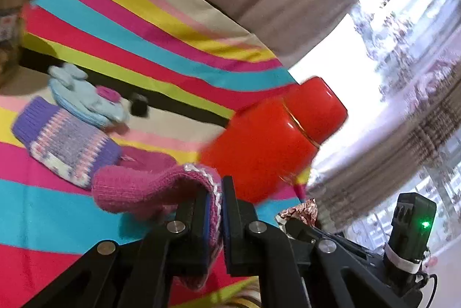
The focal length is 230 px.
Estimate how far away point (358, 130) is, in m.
1.175
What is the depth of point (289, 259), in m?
0.057
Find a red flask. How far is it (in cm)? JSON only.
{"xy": [269, 142], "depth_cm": 28.4}
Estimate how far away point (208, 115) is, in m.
0.493
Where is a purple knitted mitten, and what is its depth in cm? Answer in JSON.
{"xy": [70, 147], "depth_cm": 20.6}
